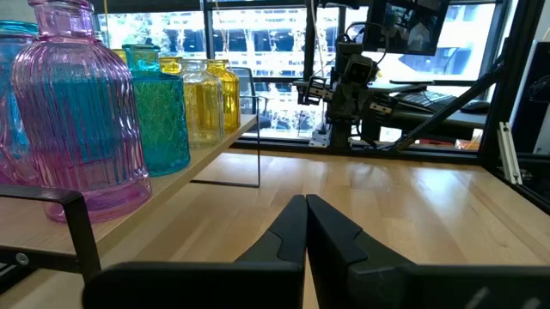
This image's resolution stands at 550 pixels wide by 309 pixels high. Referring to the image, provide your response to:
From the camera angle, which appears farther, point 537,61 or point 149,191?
point 537,61

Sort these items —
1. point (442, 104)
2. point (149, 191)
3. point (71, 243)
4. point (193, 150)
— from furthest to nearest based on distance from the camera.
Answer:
1. point (442, 104)
2. point (193, 150)
3. point (149, 191)
4. point (71, 243)

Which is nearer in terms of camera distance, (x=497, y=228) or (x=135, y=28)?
(x=497, y=228)

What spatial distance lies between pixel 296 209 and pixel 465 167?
0.738 m

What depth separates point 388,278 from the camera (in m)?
0.043

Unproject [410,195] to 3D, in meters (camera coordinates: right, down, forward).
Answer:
(0.257, 0.073, 0.535)

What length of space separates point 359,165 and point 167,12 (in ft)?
5.798

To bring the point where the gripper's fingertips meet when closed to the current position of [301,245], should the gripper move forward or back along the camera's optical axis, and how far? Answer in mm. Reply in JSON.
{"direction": "back", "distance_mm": 44}

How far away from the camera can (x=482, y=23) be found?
5.638 feet

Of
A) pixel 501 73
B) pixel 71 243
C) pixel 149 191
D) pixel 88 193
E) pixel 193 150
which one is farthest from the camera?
pixel 501 73

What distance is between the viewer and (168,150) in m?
0.267

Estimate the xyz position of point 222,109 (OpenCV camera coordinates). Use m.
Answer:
(-0.072, -0.063, 0.363)

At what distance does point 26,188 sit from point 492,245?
52.1 cm

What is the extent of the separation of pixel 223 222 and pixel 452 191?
0.449 m

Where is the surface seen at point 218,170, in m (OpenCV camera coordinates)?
(-0.136, 0.029, 0.647)

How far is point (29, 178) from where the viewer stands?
0.234m

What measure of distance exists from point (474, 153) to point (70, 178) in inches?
32.83

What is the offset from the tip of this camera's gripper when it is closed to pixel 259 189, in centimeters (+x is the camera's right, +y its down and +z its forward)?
(-4.5, 4.4, 44.6)

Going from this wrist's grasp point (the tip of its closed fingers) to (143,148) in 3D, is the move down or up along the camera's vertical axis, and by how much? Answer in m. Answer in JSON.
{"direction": "up", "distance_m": 0.027}

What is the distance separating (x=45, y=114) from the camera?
0.187 meters

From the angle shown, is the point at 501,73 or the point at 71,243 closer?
the point at 71,243

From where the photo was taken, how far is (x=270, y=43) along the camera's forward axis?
6.355 feet

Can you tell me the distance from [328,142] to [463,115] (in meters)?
0.509

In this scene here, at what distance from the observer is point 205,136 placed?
1.135 ft

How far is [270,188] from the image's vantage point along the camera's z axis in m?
0.560

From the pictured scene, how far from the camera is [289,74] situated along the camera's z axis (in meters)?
1.986

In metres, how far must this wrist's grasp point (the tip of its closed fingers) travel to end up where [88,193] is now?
0.168
